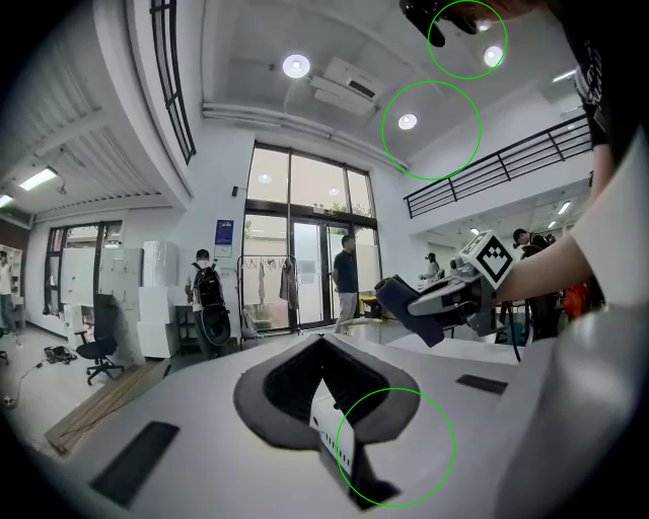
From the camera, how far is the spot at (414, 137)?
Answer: Around 3.56 metres.
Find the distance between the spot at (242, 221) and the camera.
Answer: Around 2.44 metres.
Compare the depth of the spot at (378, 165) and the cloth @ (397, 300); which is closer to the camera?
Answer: The cloth @ (397, 300).
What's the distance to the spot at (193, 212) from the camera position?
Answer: Around 2.07 metres.
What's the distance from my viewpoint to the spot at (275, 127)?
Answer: Around 2.77 metres.
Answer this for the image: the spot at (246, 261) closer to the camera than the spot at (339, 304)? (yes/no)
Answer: Yes.
